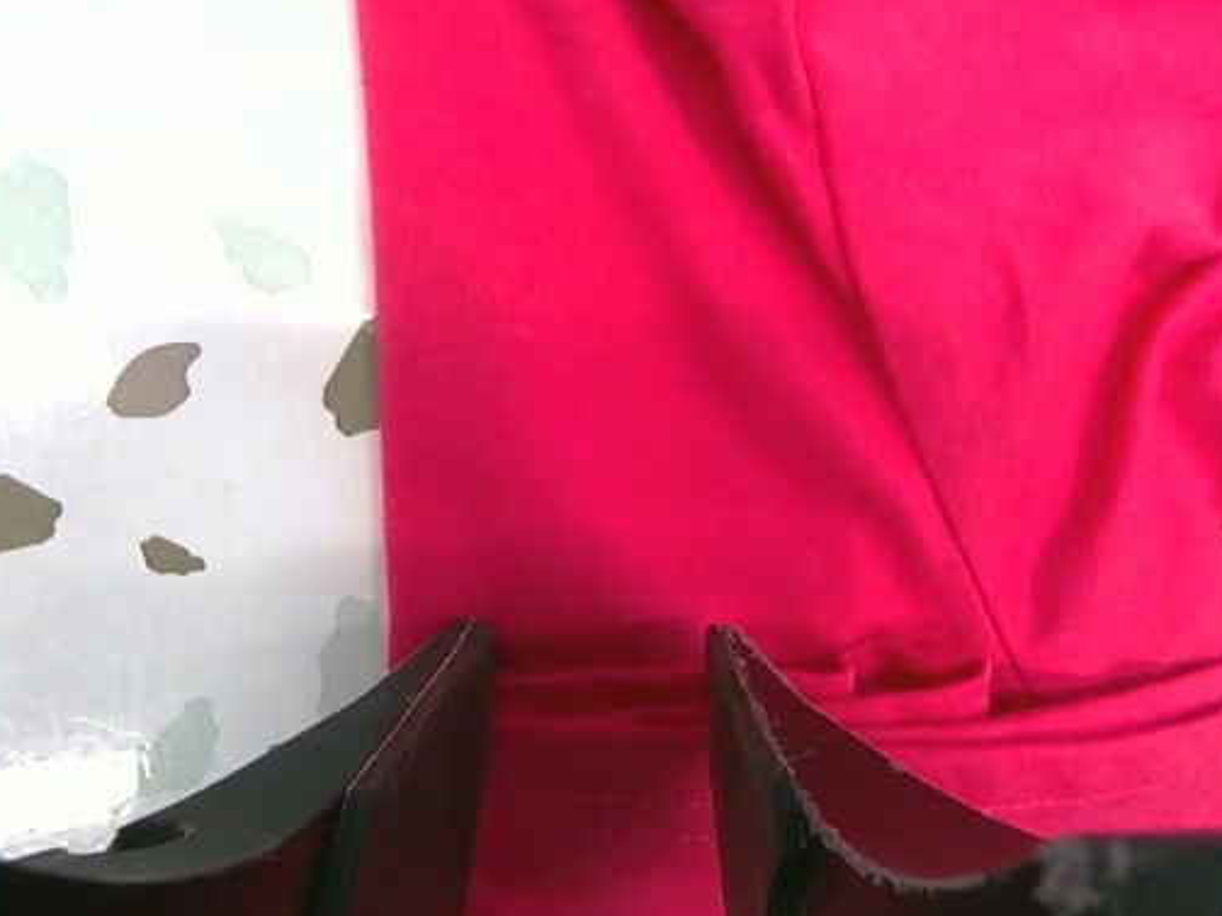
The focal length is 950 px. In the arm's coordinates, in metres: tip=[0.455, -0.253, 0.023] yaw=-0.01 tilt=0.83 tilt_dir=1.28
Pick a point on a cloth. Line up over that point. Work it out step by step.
Cloth: pixel (892, 285)
Where the gripper would land: (585, 635)
Offset right in the picture ~ 0.047 m
Offset up in the picture ~ 0.057 m
Picture right, in the arm's axes = (cos(yaw), sin(yaw)) = (cos(-0.01), sin(-0.01)) = (1.000, -0.010)
Picture up, in the arm's axes = (-sin(yaw), cos(yaw)) = (0.010, 1.000)
Move = offset right * picture right + offset up * picture up = 0.047 * (1.000, -0.010) + 0.057 * (0.010, 1.000) = (0.048, 0.057) m
Target = tip + move = (0.455, -0.253) + (0.048, 0.057) = (0.503, -0.196) m
Distance to move = sqrt(0.048**2 + 0.057**2) = 0.075 m
Lined up before moving (within 0.02 m)? 0.075 >= 0.02, so no
